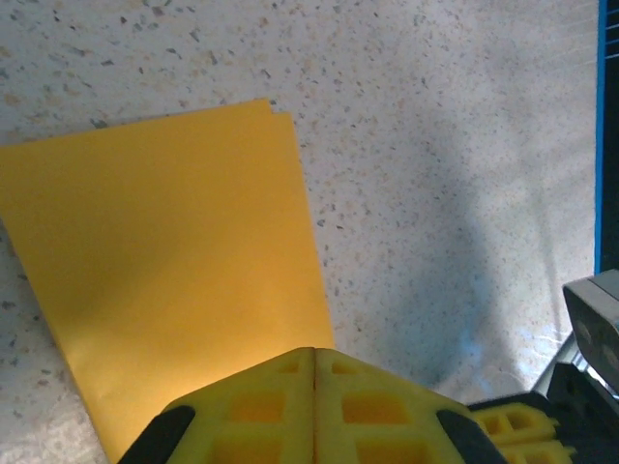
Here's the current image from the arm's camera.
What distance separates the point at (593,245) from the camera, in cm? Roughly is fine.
51 cm

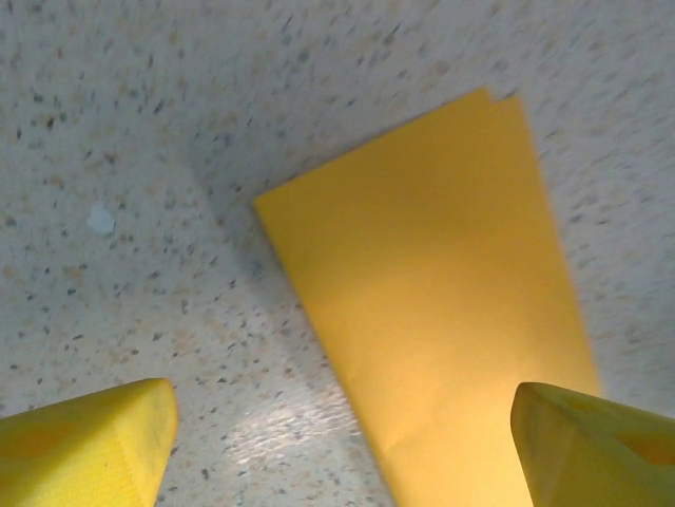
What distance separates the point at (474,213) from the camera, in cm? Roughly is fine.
15 cm

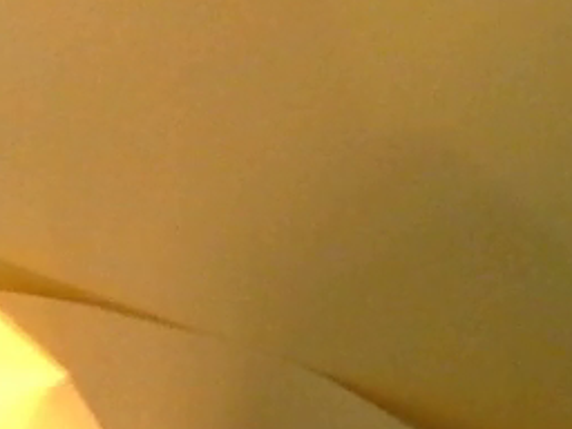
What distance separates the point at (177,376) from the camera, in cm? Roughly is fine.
9 cm

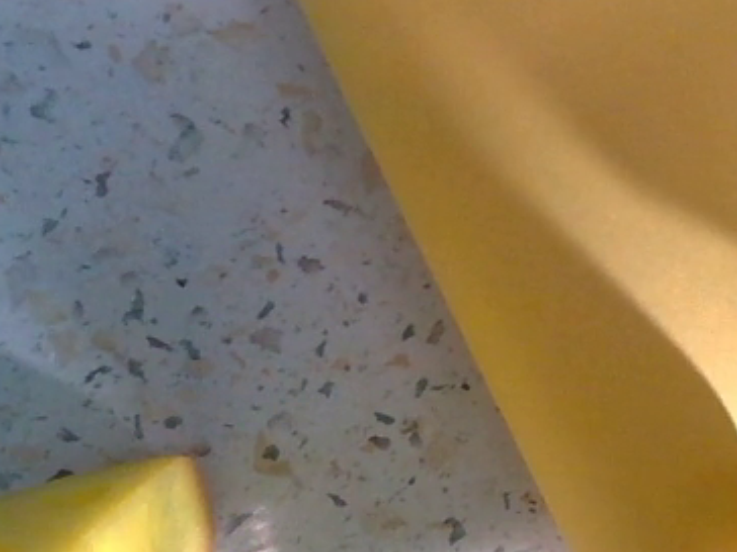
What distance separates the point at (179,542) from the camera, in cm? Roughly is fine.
10 cm

